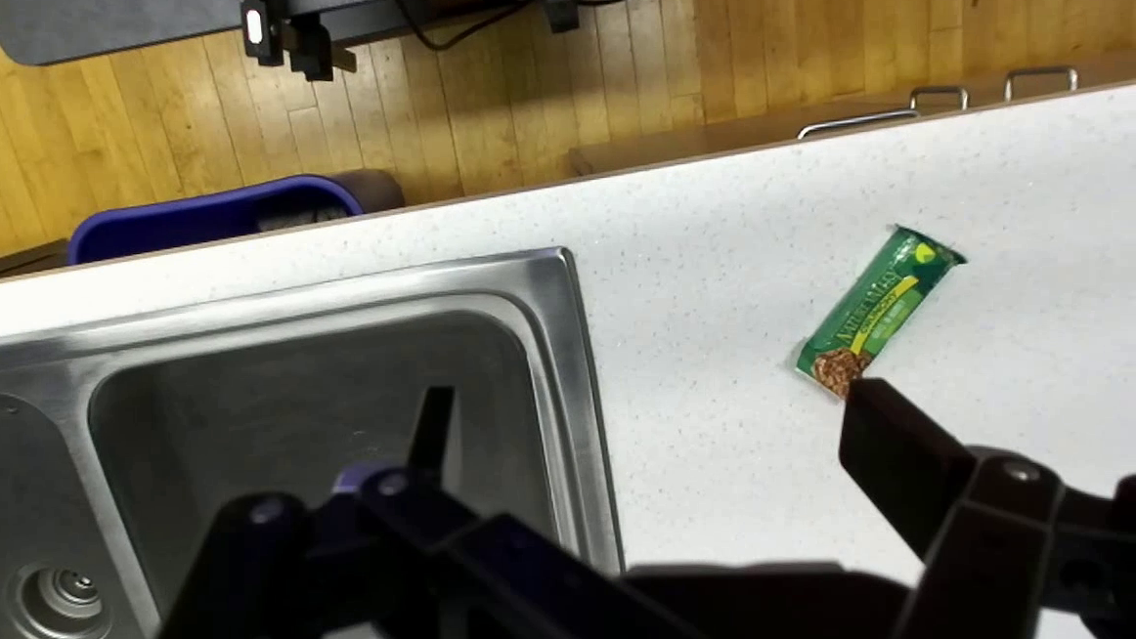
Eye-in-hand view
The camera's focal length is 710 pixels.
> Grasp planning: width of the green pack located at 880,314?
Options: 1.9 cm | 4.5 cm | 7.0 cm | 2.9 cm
4.5 cm
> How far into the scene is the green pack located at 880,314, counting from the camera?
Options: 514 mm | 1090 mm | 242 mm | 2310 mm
514 mm
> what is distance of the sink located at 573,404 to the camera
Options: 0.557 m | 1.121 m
0.557 m
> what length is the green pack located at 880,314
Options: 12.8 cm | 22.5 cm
12.8 cm
